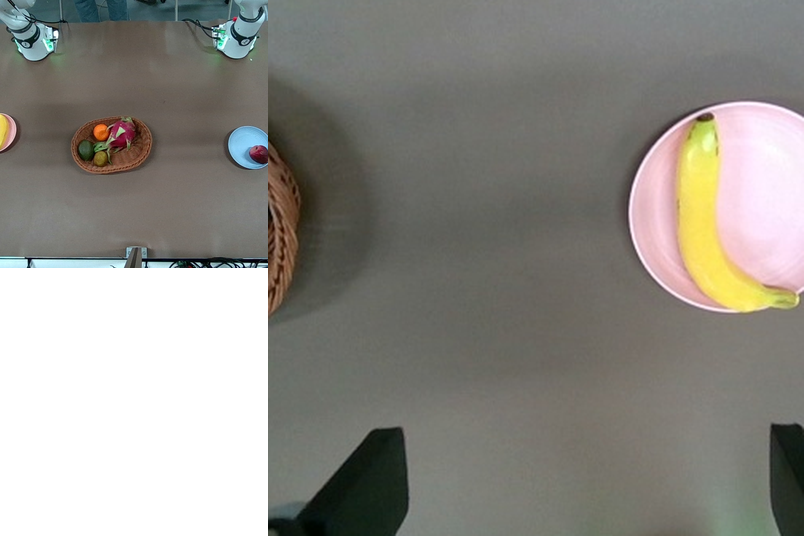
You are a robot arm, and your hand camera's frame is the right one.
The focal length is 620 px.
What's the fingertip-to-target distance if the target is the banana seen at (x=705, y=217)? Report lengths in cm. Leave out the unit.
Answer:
39.3
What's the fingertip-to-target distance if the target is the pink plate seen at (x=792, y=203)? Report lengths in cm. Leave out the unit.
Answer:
44.0
